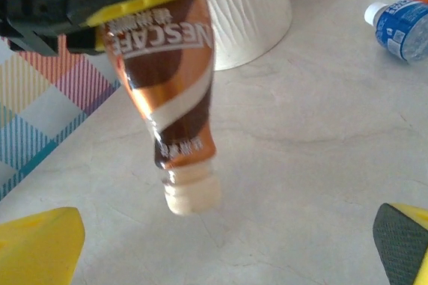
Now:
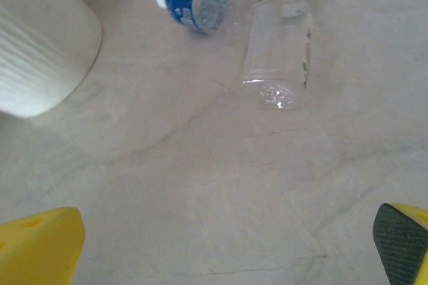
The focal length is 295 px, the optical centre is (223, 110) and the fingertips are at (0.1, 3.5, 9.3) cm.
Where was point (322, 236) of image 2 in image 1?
out of view
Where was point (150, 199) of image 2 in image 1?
[285, 186]
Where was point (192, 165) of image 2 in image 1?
[341, 178]
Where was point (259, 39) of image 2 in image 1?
out of view
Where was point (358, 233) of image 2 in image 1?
out of view
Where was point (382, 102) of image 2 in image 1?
out of view
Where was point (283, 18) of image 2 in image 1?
out of view
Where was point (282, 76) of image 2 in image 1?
out of view
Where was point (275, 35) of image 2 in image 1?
out of view
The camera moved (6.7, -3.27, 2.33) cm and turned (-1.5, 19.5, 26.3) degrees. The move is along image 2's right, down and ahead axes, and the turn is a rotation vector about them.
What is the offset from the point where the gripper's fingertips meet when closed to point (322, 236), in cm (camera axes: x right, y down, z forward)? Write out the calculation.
Same point in image 1: out of view, so can't triangulate
Depth by eye ≈ 23.6 cm
Right of the camera = (x - centre x) · depth / focal length = (322 - 223) · 23.6 / 295 = 7.9 cm
Down from the camera = (y - centre y) · depth / focal length = (236 - 110) · 23.6 / 295 = 10.1 cm
Offset = (right, down, depth) - fingertips = (7.9, 10.1, 23.6) - (0.1, 3.5, 9.3) = (7.8, 6.6, 14.3) cm
Between the fingers? no
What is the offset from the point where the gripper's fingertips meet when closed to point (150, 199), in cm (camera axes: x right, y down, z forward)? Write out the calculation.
Same point in image 1: (285, 186)
Lens distortion: small
Corrected for the turn = (285, 186) rotated by (1.5, -19.5, -26.3) degrees = (212, 164)
Disparity in x = 212 - 150 = 62 px
Pixels from centre = 212 - 223 = -11 px
Depth = (focal length · move right - pixels from centre · move ahead) / disparity = (295 · 6.7 - (-11) · 2.33) / 62 = (1976.5 - (-25.63)) / 62 = 2002.13 / 62 = 32.3 cm
Right of the camera ≈ -8.2 cm
Down from the camera ≈ 9.8 cm
Offset = (right, down, depth) - fingertips = (-8.2, 9.8, 32.3) - (0.1, 3.5, 9.3) = (-8.3, 6.3, 23.0) cm
Between the fingers? no
